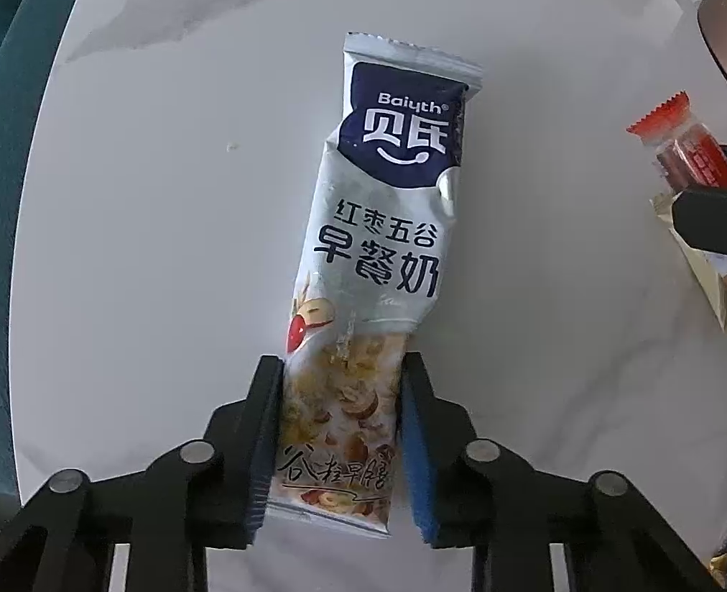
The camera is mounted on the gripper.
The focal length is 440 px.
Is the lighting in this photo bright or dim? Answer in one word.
Dim
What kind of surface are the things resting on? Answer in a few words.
A pale, marble-look surface
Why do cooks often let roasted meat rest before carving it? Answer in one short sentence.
Resting helps the meat keep more of its juices when it is cut.
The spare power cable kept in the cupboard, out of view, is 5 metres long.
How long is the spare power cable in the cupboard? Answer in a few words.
5 metres long
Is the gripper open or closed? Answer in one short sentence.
The gripper is open, with its jaws apart.
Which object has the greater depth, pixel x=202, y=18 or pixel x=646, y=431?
pixel x=202, y=18
